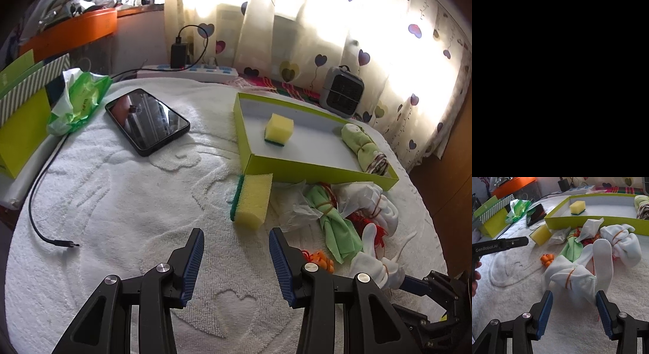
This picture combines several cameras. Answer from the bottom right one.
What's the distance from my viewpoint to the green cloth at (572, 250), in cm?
Roughly 17.9 cm.
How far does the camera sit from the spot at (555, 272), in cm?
The camera is 14.5 cm from the spot at (555, 272).
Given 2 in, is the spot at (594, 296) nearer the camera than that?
no
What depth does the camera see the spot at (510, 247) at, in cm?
Depth: 18.0 cm.
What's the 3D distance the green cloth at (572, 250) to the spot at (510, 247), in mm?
106 mm or so.
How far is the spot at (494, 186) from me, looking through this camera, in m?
0.471 m or so.
